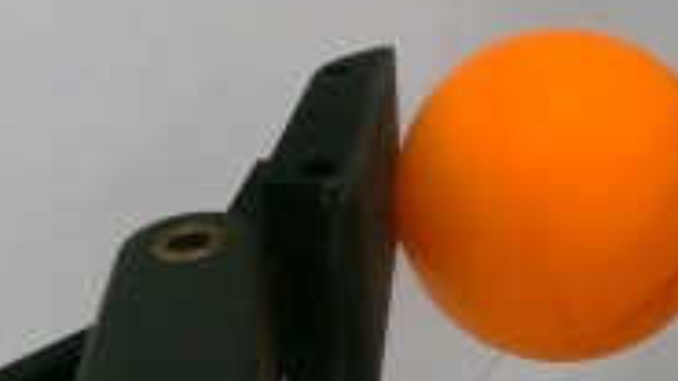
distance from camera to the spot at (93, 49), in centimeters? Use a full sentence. Seen from the camera, the spot at (93, 49) lies at a depth of 27.2 cm.
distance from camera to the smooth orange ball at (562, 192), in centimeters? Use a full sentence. Seen from the camera, the smooth orange ball at (562, 192) lies at a depth of 8.6 cm.
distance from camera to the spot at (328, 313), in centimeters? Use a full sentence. Seen from the camera, the spot at (328, 313) lies at a depth of 8.5 cm.
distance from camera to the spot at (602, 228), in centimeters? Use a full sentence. Seen from the camera, the spot at (602, 228) lies at a depth of 8.5 cm.
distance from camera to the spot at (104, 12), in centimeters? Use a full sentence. Seen from the camera, the spot at (104, 12) lies at a depth of 28.1 cm.
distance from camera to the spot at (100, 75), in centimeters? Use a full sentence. Seen from the camera, the spot at (100, 75) lies at a depth of 26.5 cm.
